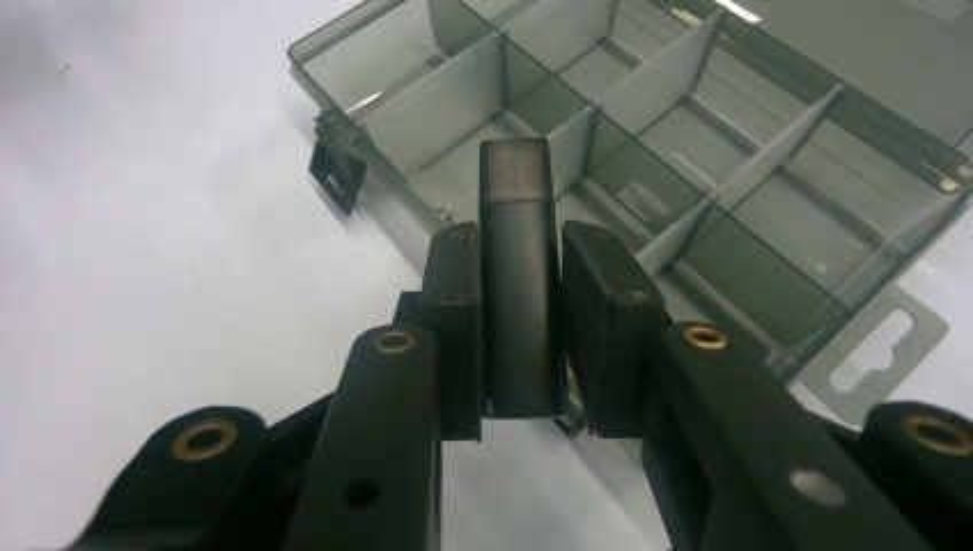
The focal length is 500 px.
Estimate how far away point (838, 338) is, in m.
0.13
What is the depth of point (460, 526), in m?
0.15
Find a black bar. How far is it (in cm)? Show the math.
Pixel: (517, 260)
Endpoints: (519, 141), (526, 416)
Span in pixels = √((526 - 519)² + (416 - 141)²) = 275 px
Real span ≈ 5.5 cm
Distance from the camera = focal length × real span / span in pixels = 500 × 5.5 / 275 = 10.0 cm
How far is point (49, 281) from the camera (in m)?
0.20
